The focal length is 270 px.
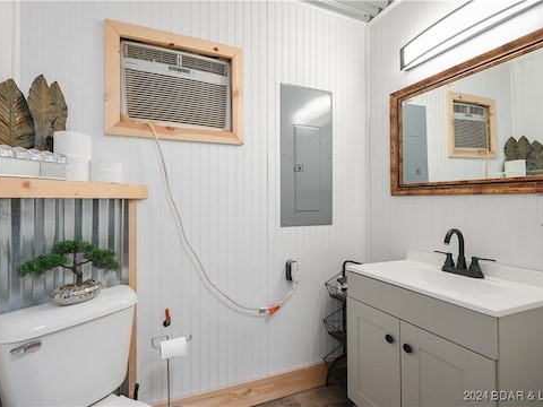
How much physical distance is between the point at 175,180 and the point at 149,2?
882 millimetres

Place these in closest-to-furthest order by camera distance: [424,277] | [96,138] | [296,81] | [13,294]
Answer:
1. [13,294]
2. [96,138]
3. [424,277]
4. [296,81]

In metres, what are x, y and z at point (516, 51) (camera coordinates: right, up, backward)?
(0.98, 0.62, -1.24)

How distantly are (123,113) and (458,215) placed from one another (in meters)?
1.71

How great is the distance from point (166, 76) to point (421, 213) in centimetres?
156

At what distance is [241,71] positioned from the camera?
1479mm

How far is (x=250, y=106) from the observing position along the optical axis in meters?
1.53

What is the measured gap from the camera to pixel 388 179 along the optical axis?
1.80 meters

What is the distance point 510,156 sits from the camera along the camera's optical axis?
4.11ft

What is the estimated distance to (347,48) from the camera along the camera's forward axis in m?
1.86

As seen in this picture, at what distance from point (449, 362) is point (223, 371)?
104 centimetres

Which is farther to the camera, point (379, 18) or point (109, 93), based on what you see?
point (379, 18)

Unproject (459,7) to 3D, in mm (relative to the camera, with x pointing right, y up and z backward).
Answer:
(878, 937, -1418)

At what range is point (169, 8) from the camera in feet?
4.26

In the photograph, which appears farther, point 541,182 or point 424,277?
point 424,277

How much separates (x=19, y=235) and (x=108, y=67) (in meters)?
0.82

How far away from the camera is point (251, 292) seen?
153 centimetres

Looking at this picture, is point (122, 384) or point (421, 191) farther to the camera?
point (421, 191)

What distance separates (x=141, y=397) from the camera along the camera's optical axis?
1240 mm

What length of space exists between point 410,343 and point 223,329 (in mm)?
877

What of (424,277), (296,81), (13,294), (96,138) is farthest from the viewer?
(296,81)

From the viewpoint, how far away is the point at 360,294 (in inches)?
55.2

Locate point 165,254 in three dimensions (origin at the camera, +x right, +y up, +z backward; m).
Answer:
(-0.55, -0.26, -1.30)
